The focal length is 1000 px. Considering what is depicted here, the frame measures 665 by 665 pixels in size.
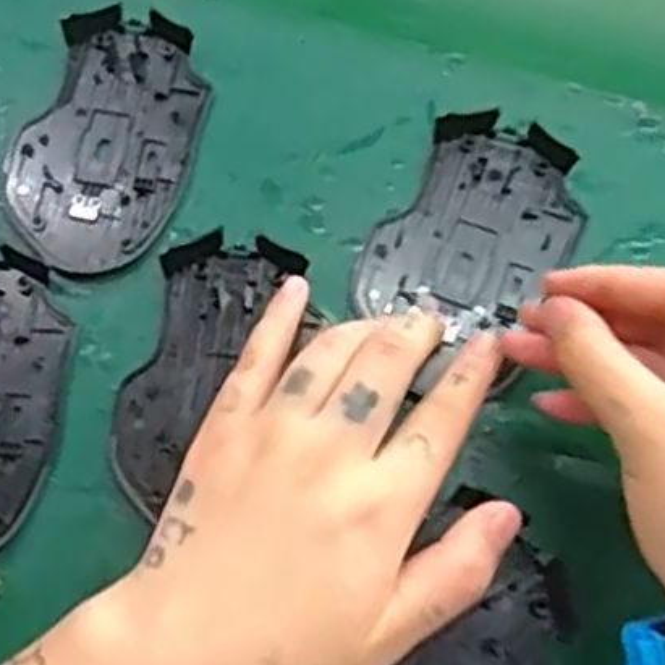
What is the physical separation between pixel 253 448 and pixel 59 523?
0.298 ft

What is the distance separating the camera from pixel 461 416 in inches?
13.74

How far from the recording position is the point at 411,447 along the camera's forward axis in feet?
1.096

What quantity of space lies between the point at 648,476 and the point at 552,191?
13.9cm

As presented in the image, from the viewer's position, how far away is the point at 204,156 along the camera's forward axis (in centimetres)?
40.9

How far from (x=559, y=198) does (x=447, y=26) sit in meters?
0.095

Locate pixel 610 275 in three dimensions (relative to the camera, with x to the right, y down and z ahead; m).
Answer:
(0.091, -0.020, 0.342)

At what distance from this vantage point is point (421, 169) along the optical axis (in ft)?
1.350

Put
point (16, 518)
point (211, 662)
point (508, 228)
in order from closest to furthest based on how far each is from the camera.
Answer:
point (211, 662) → point (16, 518) → point (508, 228)

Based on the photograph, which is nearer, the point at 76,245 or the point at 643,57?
the point at 76,245

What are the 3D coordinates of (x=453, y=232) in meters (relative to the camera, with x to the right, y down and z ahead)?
(0.048, -0.041, 0.405)

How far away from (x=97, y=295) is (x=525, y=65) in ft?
0.679

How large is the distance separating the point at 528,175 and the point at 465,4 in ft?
0.300

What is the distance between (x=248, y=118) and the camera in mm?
414

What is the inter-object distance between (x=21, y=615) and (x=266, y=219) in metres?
0.174

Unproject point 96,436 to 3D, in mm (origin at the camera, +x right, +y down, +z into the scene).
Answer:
(-89, 39, 377)

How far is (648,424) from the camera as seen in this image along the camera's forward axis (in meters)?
0.314

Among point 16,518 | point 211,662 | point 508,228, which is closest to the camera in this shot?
point 211,662

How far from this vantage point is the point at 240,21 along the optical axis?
1.416ft

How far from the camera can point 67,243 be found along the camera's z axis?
1.290 feet

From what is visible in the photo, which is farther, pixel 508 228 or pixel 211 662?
pixel 508 228

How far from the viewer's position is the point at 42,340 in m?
0.384

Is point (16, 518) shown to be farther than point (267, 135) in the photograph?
No
